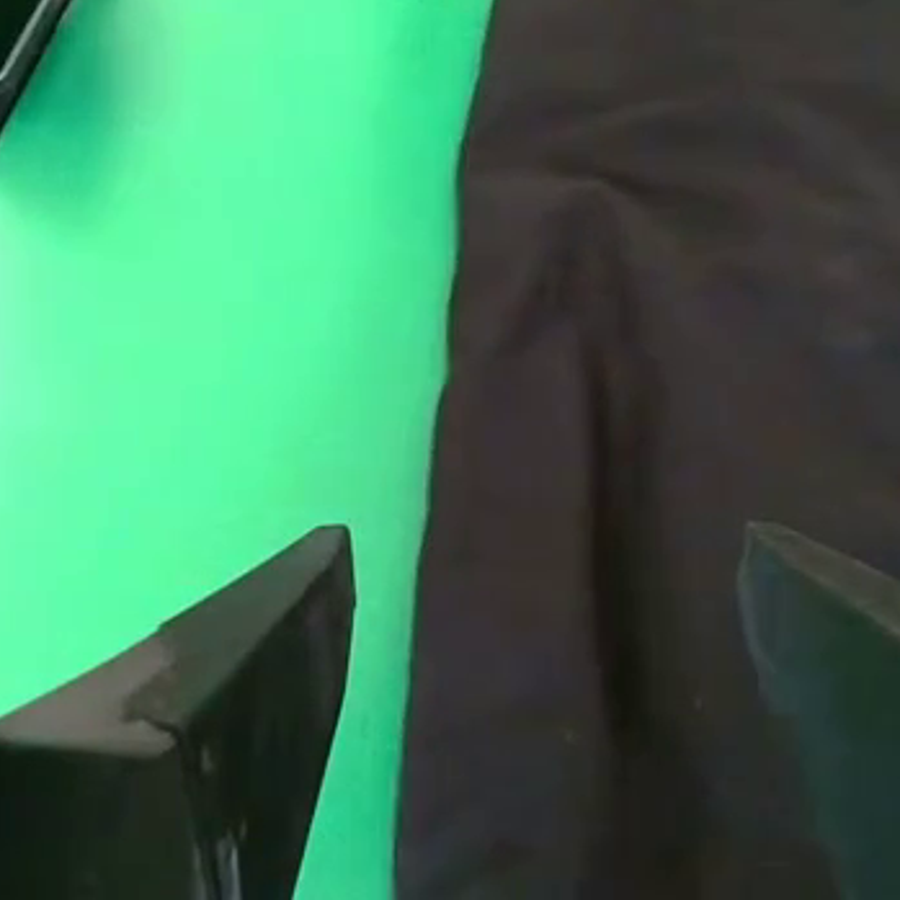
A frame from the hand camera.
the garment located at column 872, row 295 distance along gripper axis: 7.7 centimetres.
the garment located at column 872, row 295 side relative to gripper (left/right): Right.
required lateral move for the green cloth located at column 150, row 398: Left.
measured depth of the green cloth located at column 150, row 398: 19.5 centimetres.
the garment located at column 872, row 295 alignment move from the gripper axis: Right 7.5 centimetres, up 2.2 centimetres.
